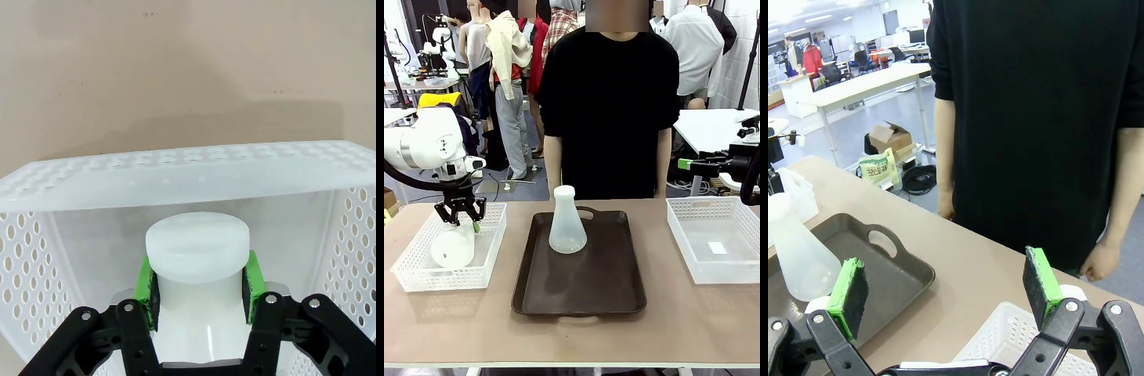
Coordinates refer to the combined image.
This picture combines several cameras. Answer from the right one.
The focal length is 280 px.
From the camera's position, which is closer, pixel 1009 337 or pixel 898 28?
pixel 1009 337

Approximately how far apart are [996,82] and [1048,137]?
11.2cm

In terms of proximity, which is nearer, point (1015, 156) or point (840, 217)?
point (1015, 156)

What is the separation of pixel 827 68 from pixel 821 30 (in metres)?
1.172

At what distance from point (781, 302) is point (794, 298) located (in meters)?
0.026

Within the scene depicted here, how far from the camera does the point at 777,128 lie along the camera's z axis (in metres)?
0.512

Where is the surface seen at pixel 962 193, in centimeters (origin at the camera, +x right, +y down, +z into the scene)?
(1.3, 1.2, 56.6)

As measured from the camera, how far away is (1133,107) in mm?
359

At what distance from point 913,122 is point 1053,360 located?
3.680 metres

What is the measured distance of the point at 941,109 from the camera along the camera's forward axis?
57.0 centimetres

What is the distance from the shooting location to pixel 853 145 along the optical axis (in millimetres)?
3218

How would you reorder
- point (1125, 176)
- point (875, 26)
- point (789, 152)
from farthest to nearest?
point (875, 26) > point (789, 152) > point (1125, 176)

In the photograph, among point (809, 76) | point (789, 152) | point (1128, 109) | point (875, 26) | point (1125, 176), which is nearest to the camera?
point (1128, 109)

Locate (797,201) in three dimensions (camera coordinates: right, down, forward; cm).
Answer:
(-34.0, 2.7, 54.4)

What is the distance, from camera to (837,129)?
3.778 m

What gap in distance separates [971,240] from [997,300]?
0.443ft

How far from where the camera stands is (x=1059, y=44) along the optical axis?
0.330m

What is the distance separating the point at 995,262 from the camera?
17.70 inches

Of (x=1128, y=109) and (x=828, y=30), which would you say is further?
(x=828, y=30)

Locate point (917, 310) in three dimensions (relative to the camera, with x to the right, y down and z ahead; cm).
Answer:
(-5.5, 17.7, 38.5)

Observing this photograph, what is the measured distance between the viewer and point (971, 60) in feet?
1.337

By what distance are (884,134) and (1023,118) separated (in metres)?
2.024

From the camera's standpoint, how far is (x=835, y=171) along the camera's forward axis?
0.780m
